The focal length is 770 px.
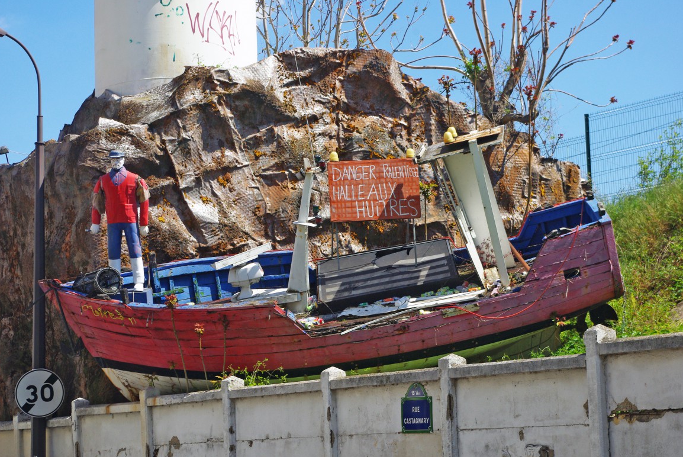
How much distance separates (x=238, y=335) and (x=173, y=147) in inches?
221

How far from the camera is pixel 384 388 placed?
9.41m

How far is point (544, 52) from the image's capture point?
18336 millimetres

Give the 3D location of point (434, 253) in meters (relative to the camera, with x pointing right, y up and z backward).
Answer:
(1.54, -0.41, -12.73)

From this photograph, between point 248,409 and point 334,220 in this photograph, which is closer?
point 248,409

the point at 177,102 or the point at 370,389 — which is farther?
the point at 177,102

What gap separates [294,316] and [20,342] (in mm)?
7299

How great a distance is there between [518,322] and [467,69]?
9.64 metres

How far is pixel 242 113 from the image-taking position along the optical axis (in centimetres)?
1643

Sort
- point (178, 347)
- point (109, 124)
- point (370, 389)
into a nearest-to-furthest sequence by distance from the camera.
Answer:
point (370, 389), point (178, 347), point (109, 124)

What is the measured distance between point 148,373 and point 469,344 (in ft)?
16.8

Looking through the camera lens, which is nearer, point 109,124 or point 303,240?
point 303,240

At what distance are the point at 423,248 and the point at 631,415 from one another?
5843 millimetres

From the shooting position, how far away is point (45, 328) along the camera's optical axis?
523 inches

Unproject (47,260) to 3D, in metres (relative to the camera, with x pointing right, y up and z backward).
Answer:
(-5.81, -0.63, -15.27)

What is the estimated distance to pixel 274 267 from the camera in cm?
1422

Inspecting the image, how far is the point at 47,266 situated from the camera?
15.2 meters

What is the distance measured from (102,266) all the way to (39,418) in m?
2.88

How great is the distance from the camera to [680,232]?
15014mm

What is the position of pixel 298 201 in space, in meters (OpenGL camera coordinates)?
(-0.91, 0.57, -16.32)

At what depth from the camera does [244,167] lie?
1611 cm

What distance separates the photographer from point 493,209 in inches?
476

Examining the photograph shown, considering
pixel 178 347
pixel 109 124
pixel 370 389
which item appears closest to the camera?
pixel 370 389
